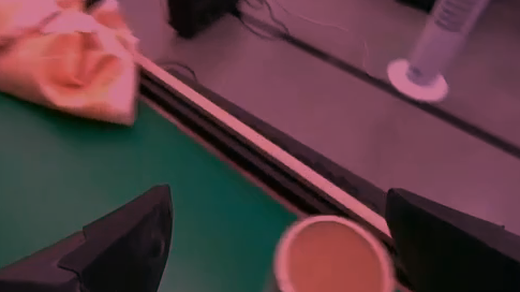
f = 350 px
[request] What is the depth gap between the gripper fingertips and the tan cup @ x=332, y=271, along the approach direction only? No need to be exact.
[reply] About 48 mm, forward only.
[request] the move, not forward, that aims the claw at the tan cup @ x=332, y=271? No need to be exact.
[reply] 32 mm right and 69 mm down should do it.
